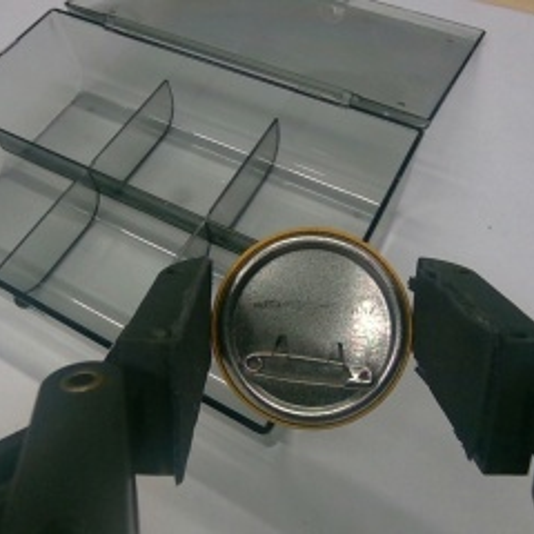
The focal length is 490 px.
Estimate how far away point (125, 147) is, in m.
0.218
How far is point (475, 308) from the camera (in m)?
0.076
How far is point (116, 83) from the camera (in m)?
0.260
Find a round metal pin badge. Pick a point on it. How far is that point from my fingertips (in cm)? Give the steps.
Where the fingertips would meet: at (308, 294), depth ~ 11.2 cm
Round metal pin badge: at (312, 328), depth ~ 9.5 cm
Forward = object depth - fingertip depth = 9.5 - 11.2 = -1.7 cm
Right of the fingertips ~ -0.1 cm
Down from the fingertips ~ 0.6 cm
Distance = sqrt(forward**2 + right**2 + down**2) = sqrt((-1.7)**2 + (-0.1)**2 + 0.6**2) = 1.8 cm
